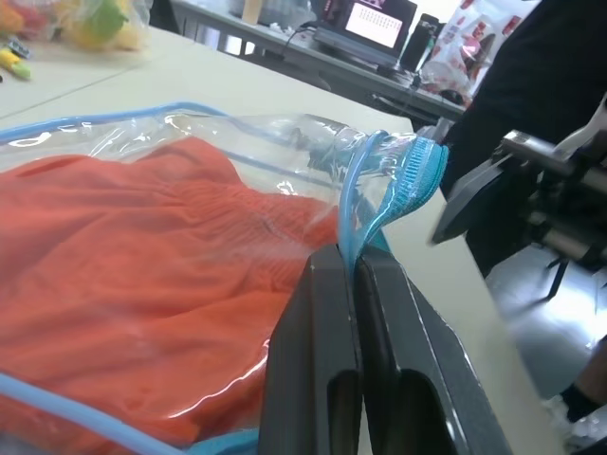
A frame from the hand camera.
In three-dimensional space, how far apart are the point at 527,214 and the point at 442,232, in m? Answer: around 0.070 m
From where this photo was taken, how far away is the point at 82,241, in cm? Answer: around 15.4 cm
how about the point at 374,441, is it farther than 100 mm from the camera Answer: no
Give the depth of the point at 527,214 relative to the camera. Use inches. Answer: around 7.8 in
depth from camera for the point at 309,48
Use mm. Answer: around 1243 mm
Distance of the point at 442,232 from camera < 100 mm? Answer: no
